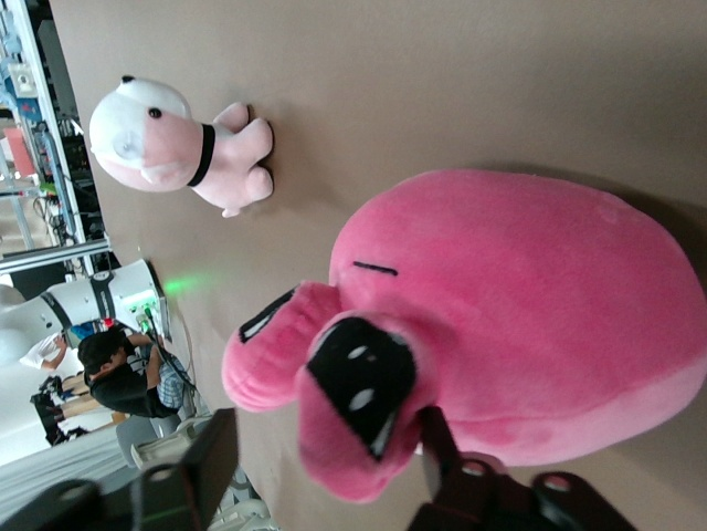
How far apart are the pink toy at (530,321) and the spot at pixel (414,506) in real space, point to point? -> Going straight from the pink toy at (530,321) to the spot at pixel (414,506) covers 387mm.
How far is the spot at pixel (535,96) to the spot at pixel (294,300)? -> The Euclidean distance from the spot at pixel (535,96) to the spot at pixel (294,300) measures 185mm.
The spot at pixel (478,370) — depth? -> From the look of it, the spot at pixel (478,370) is 157mm from the camera.
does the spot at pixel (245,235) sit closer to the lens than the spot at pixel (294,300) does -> No.
